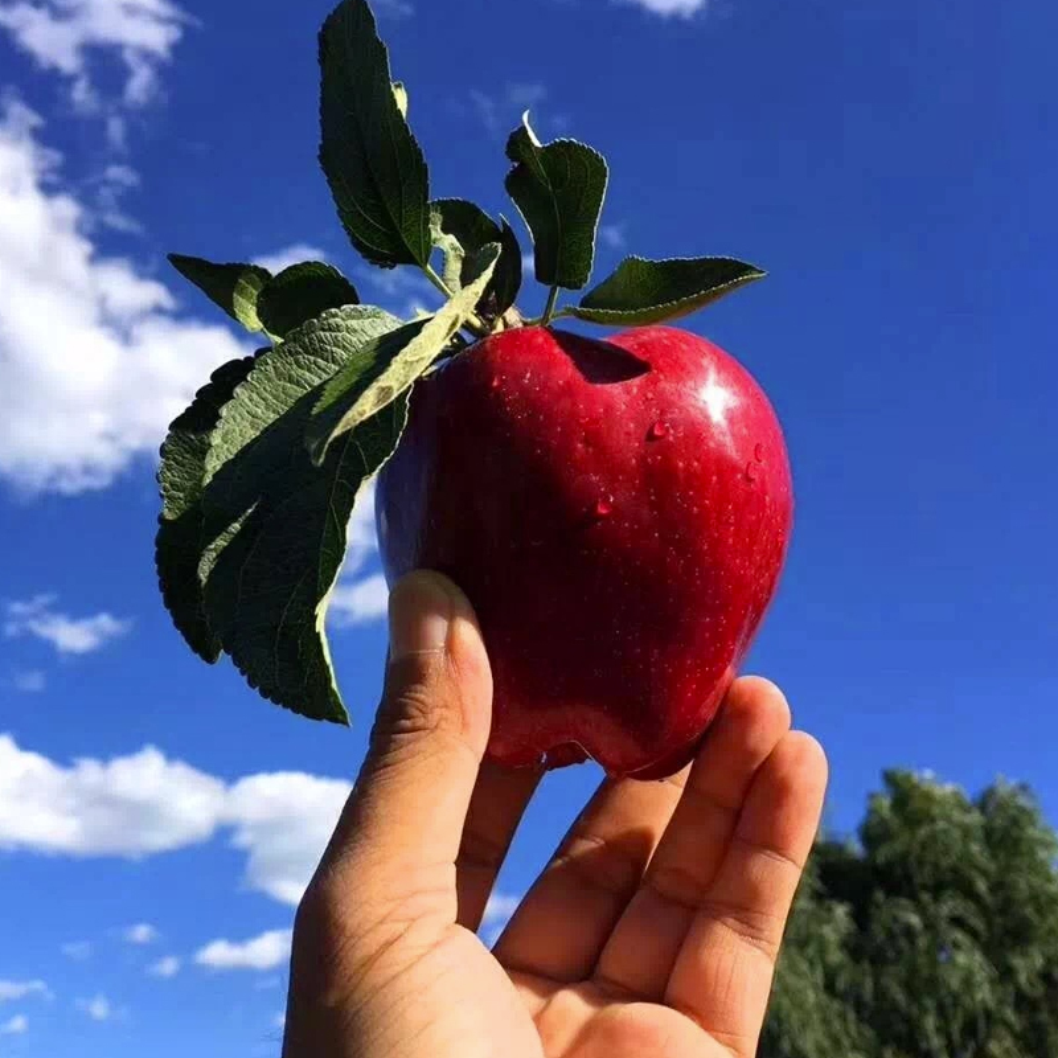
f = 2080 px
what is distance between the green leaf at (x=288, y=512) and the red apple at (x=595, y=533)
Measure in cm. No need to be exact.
6
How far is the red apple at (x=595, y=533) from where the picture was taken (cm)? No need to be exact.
38
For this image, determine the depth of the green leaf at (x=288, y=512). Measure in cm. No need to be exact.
37
